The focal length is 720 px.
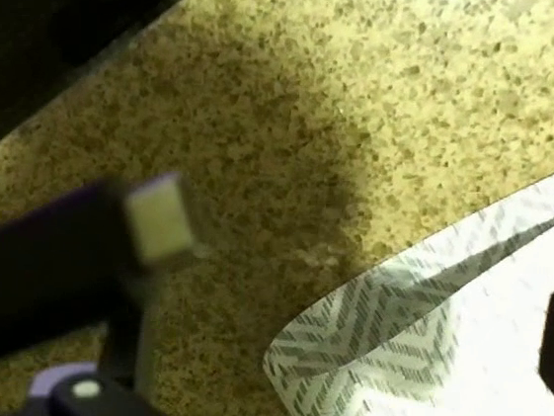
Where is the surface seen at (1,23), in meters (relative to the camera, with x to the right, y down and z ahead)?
(-0.466, -0.313, 1.204)

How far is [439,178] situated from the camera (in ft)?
1.115

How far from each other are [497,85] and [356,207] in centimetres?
8.1

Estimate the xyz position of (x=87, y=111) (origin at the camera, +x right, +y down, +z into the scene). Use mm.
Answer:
(-91, -46, 343)

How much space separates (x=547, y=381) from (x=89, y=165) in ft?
0.811

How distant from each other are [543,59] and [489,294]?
4.07 inches

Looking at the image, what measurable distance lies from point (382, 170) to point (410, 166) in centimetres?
1.2

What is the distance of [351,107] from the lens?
0.335m

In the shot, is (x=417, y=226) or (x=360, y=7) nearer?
(x=360, y=7)

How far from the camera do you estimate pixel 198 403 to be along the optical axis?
37.5cm

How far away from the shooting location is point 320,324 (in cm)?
35.5

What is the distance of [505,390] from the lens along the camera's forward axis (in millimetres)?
325

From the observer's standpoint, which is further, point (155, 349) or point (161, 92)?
point (155, 349)

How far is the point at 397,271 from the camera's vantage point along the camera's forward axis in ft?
1.150

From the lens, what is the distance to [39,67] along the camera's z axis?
1223mm

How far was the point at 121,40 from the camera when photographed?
1.203 m

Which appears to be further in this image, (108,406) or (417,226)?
(417,226)

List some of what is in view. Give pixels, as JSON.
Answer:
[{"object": "mat", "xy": [523, 372]}, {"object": "loose cable plug", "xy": [50, 272]}]
